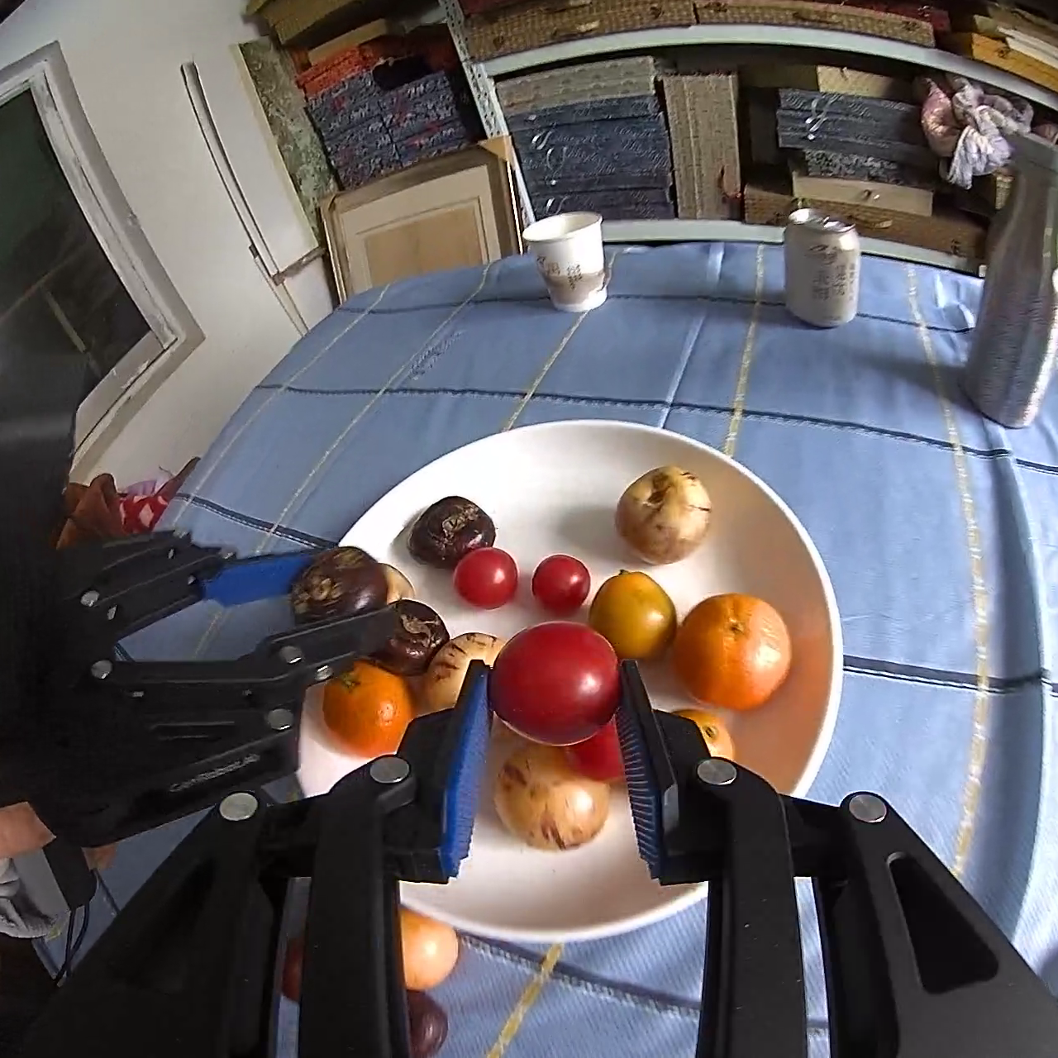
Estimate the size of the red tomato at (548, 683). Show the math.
True span ≈ 3.0 cm
Edge pixels: (489, 683), (619, 683)
Span in the image = 619 - 489 = 130 px
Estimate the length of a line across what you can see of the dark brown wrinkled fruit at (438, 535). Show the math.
True span ≈ 4.6 cm
Edge pixels: (410, 551), (485, 512)
Span in the image = √((485 - 410)² + (551 - 512)²) = 85 px
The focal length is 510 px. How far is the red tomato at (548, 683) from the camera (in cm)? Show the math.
Distance = focal length · true span / span in the image = 510 · 3.0 / 130 = 11.8 cm
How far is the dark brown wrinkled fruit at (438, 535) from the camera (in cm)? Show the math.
Distance = focal length · true span / span in the image = 510 · 4.6 / 85 = 27.6 cm
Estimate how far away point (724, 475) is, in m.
0.24
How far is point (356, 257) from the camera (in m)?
1.27
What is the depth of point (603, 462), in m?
0.28
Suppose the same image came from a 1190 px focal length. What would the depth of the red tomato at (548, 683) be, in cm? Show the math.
Distance = focal length · true span / span in the image = 1190 · 3.0 / 130 = 27.5 cm
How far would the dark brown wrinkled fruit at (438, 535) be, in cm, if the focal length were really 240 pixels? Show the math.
Distance = focal length · true span / span in the image = 240 · 4.6 / 85 = 13.0 cm
